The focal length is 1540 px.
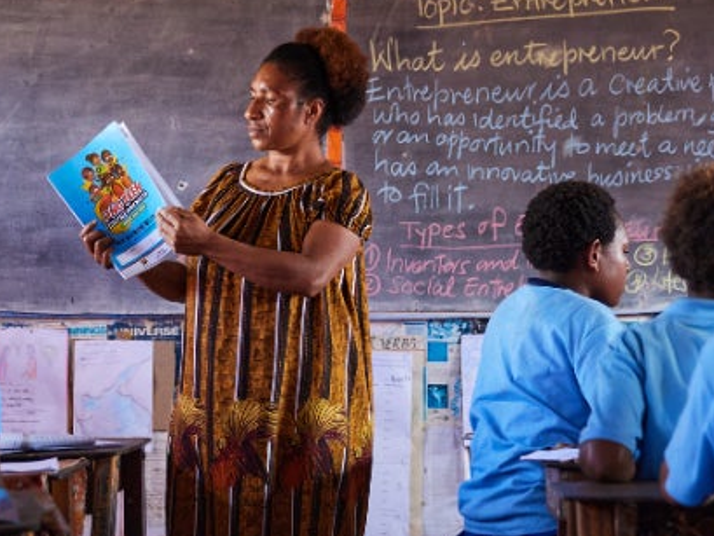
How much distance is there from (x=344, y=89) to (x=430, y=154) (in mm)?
941

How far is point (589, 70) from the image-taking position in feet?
15.2

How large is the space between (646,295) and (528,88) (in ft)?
2.37

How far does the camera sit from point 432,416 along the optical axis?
4678 millimetres

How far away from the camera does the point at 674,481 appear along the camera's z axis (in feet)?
7.41

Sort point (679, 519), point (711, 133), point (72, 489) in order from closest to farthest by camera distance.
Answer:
1. point (679, 519)
2. point (72, 489)
3. point (711, 133)

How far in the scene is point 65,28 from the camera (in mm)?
4680

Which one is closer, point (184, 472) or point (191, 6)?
point (184, 472)

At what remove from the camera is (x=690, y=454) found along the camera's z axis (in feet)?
7.40

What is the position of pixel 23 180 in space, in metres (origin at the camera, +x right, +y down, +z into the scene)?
(-1.02, -0.27, 4.68)

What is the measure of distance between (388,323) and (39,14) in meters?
1.42

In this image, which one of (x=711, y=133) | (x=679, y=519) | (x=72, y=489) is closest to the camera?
(x=679, y=519)

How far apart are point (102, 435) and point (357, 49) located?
1.57 meters

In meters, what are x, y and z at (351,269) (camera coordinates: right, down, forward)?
(-0.01, 0.00, 3.69)

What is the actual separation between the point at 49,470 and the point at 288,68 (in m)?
1.21

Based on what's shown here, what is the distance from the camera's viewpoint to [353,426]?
3637 mm

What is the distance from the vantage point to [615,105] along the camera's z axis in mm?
4650

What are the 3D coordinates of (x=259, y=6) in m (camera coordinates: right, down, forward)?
(-0.30, -0.80, 4.67)

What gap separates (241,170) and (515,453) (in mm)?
991

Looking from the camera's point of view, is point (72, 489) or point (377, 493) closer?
point (72, 489)

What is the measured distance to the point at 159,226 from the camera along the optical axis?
3437mm

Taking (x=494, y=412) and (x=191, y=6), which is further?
(x=191, y=6)

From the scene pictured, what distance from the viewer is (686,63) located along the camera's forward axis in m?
4.65
